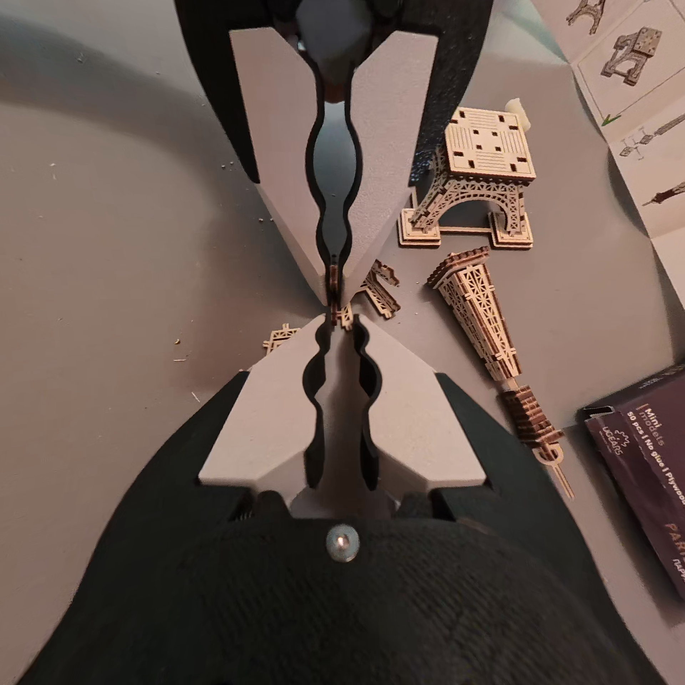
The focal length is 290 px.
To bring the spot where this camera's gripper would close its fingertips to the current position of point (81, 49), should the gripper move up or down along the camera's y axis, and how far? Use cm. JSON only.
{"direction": "up", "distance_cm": 19.6}

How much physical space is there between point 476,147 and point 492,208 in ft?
0.155

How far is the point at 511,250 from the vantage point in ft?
0.590

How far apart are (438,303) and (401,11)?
4.61 inches

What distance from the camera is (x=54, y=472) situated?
0.129 meters

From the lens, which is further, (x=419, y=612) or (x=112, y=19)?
(x=112, y=19)

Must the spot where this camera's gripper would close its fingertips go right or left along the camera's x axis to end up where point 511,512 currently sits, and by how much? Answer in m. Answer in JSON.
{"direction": "right", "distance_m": 0.034}

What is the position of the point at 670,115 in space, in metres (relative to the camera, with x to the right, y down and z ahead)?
(0.210, -0.146, 0.184)

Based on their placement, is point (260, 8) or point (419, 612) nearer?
point (419, 612)

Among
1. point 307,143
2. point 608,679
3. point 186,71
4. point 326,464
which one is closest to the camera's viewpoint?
point 608,679

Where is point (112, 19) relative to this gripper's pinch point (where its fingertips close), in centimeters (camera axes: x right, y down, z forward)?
(-17.4, -22.9, 6.4)

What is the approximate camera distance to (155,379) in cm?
14.4

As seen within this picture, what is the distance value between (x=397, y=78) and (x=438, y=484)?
0.119m

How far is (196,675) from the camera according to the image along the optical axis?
37mm

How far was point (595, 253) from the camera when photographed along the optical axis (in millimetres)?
183

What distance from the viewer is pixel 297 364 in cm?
9.7

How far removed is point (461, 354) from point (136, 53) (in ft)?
1.015

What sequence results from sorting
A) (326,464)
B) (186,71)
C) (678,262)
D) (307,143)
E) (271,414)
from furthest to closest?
1. (186,71)
2. (678,262)
3. (326,464)
4. (307,143)
5. (271,414)

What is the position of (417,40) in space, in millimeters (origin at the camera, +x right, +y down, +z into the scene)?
(23, -91, 86)

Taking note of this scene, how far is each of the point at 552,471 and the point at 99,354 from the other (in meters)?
0.234

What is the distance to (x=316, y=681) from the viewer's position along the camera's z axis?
0.120ft

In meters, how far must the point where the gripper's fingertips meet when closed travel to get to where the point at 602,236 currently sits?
0.181

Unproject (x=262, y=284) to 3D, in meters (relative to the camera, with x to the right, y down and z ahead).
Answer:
(-0.045, -0.033, 0.163)

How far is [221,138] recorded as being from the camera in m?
0.191

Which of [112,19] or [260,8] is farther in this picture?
[112,19]

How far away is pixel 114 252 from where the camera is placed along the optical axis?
162mm

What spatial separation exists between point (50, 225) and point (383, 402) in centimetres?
21.4
